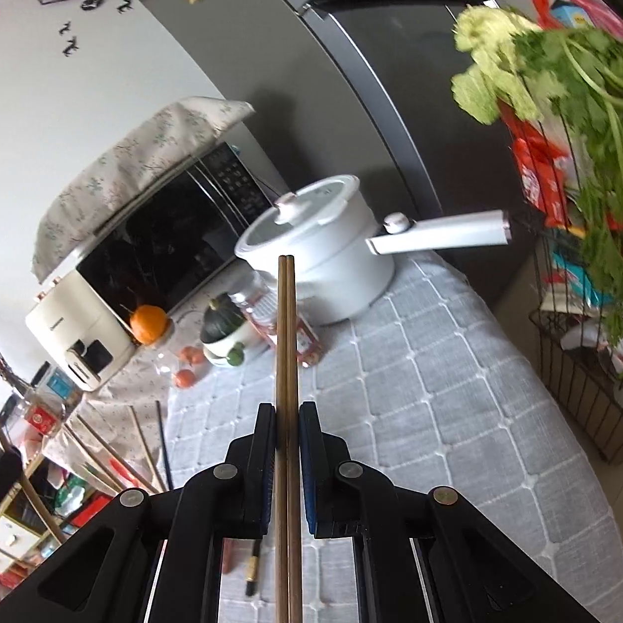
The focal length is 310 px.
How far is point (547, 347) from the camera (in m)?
0.370
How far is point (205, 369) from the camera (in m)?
0.635
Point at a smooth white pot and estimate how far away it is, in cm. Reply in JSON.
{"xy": [324, 225], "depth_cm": 38.7}
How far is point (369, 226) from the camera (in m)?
0.429
